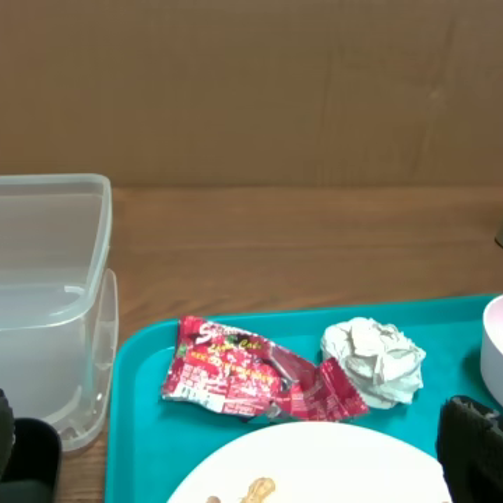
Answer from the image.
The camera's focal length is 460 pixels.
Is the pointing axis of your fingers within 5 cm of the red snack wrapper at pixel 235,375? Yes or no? No
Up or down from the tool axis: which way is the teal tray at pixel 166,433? In the end effector's frame, the vertical direction toward the teal tray at pixel 166,433 is down.
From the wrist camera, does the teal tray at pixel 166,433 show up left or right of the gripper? Left, judging by the image.
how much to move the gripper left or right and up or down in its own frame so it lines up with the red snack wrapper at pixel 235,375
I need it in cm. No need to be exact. The in-plane displacement from the gripper axis to the red snack wrapper at pixel 235,375 amounts to 1 cm right and 14 cm down.
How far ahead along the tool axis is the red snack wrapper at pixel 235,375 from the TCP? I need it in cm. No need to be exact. The red snack wrapper at pixel 235,375 is 17 cm ahead.
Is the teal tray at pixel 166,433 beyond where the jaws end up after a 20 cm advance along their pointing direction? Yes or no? No
